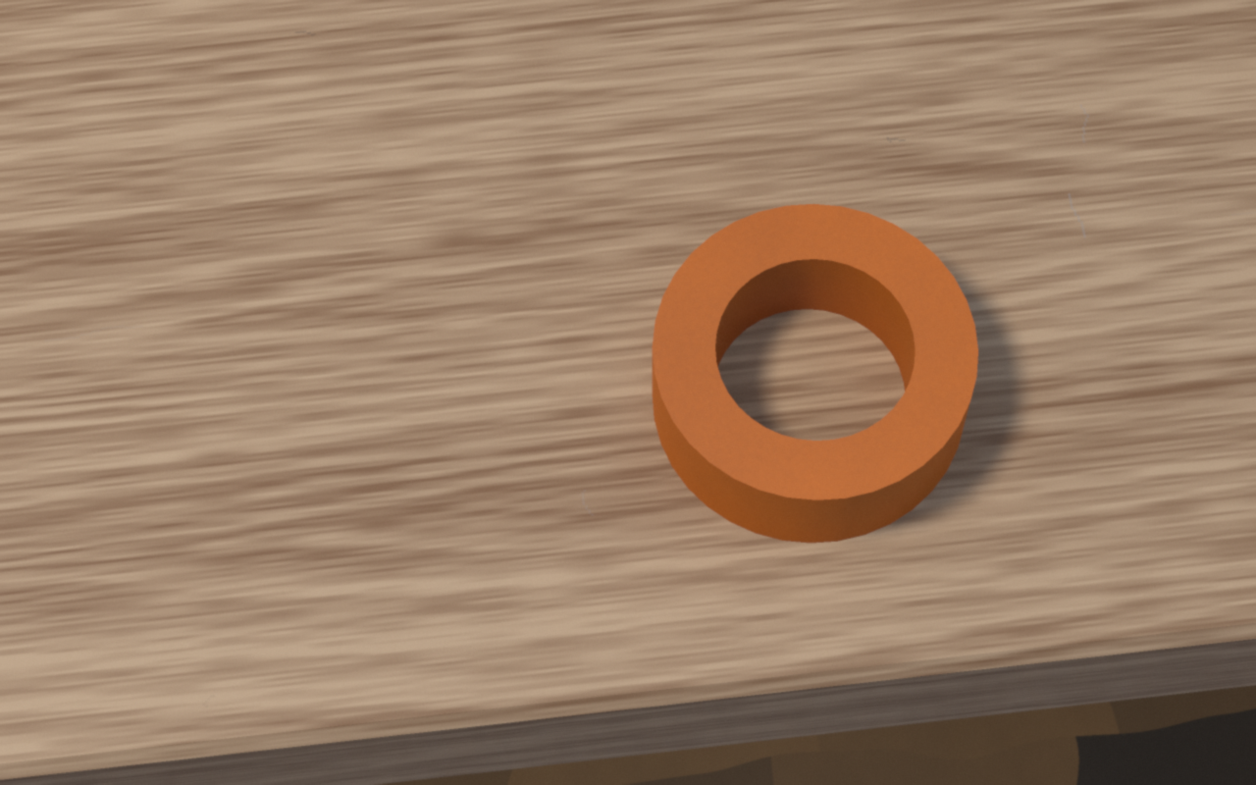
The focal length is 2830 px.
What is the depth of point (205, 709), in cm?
45.0
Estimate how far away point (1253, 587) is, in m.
0.457
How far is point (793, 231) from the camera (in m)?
0.462
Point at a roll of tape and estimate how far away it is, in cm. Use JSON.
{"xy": [852, 286], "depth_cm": 46.5}
